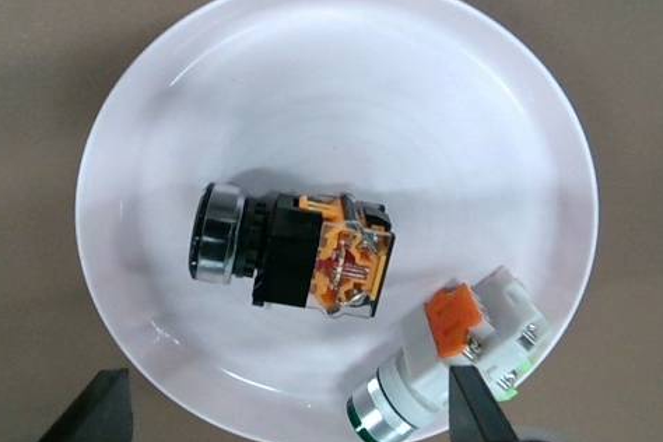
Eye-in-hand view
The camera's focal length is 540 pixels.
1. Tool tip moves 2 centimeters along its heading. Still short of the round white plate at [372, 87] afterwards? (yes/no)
yes
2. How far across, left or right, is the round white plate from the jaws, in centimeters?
2.8 right
